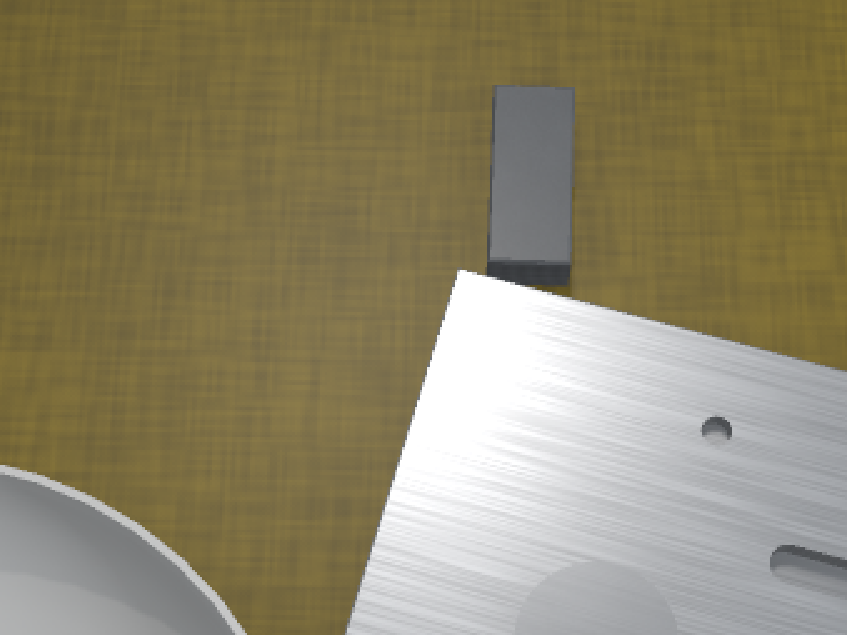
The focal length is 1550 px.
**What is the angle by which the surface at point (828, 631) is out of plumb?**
90 degrees

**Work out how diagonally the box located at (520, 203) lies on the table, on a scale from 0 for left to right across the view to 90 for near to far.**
87 degrees

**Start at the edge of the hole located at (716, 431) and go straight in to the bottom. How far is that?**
5 mm

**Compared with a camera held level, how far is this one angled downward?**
68 degrees

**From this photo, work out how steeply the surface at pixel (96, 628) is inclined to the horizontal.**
40 degrees

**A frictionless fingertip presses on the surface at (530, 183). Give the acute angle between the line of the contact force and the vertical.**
0 degrees

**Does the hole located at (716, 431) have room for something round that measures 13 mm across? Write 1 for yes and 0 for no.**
0

